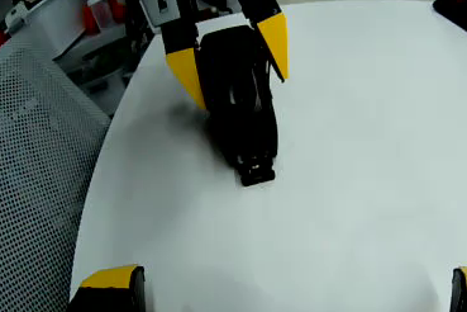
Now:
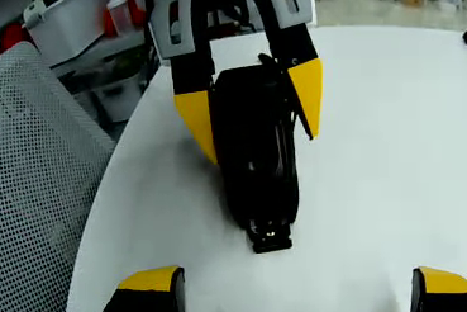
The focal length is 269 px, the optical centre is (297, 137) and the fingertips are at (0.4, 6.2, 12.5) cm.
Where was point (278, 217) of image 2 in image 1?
[261, 151]
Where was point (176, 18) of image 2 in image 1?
out of view
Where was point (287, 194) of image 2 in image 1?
[267, 127]
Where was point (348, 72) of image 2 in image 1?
[322, 40]
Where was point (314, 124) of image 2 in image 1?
[284, 68]
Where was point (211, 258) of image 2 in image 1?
[204, 199]
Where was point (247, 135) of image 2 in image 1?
[229, 79]
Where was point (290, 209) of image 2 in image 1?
[271, 143]
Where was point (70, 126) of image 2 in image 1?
[68, 105]
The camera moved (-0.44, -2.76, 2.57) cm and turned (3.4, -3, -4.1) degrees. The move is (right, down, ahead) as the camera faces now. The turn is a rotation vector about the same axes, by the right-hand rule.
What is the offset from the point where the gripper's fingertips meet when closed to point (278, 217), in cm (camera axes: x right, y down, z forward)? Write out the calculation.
Match in image 1: (261, 151)
Lens distortion: small
Without the rotation = (261, 151) rotated by (-3.4, 3, 4.1) degrees = (274, 165)
Shift in y = 165 - 217 = -52 px
Pixels from centre = 165 - 137 = 28 px
Depth = (focal length · move down - pixels from centre · move ahead) / shift = (269 · (-2.76) - 28 · 2.57) / (-52) = (-742.44 - 71.96) / (-52) = -814.4 / (-52) = 15.7 cm
Right of the camera ≈ -1.2 cm
Down from the camera ≈ 4.8 cm
Offset = (right, down, depth) - fingertips = (-1.2, 4.8, 15.7) - (0.4, 6.2, 12.5) = (-1.6, -1.4, 3.2) cm
Would closing now pinch that exact spot? no
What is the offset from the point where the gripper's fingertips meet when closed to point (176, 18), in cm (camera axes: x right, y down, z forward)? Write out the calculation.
Match in image 1: out of view, so can't triangulate
Depth by eye ≈ 13.6 cm
Right of the camera ≈ -7.2 cm
Down from the camera ≈ -7.0 cm
Offset = (right, down, depth) - fingertips = (-7.2, -7.0, 13.6) - (0.4, 6.2, 12.5) = (-7.6, -13.2, 1.1) cm
Would closing now pinch that exact spot? no
